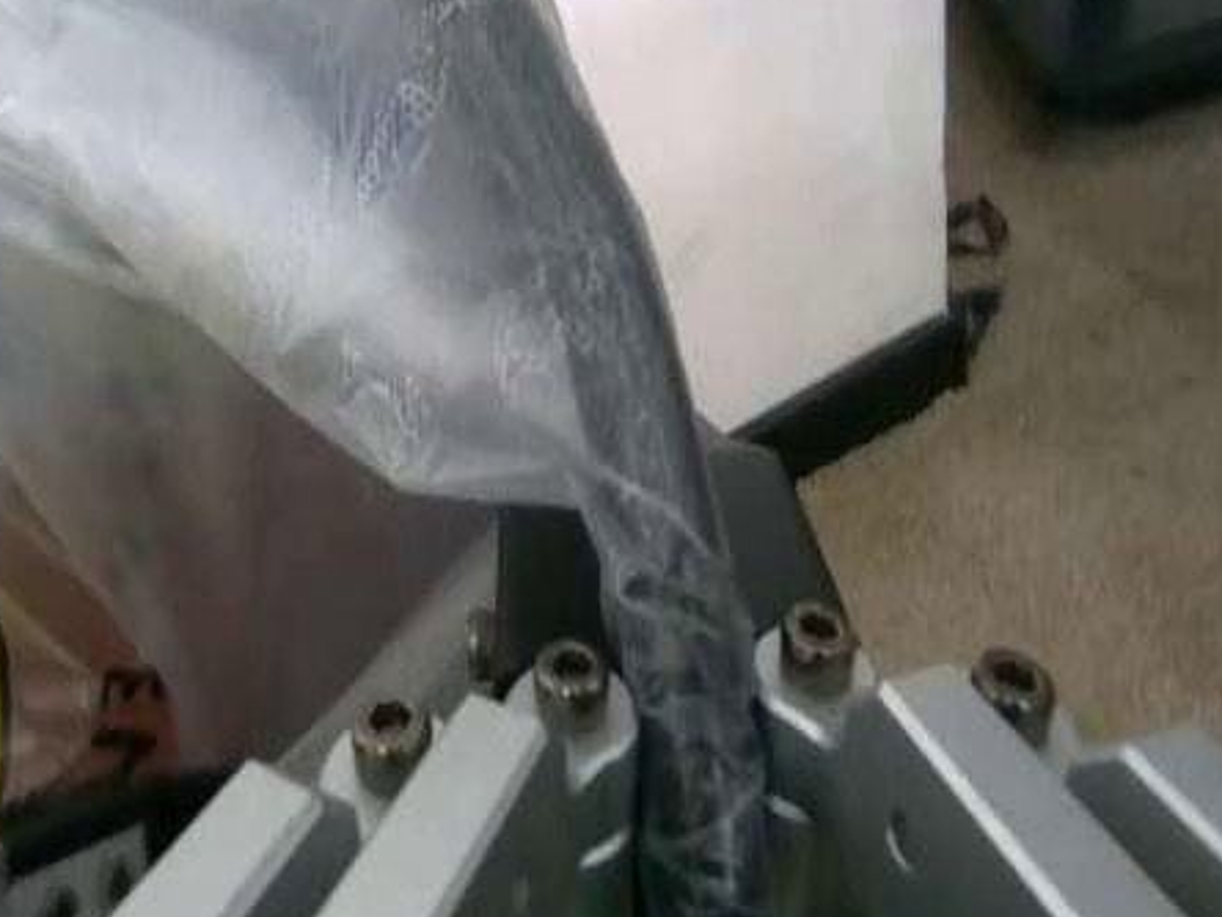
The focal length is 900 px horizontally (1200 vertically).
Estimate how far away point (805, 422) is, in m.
0.588
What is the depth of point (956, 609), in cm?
51.5
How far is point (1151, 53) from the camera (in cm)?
69.2
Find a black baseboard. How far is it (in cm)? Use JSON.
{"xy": [906, 373], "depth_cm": 59.5}
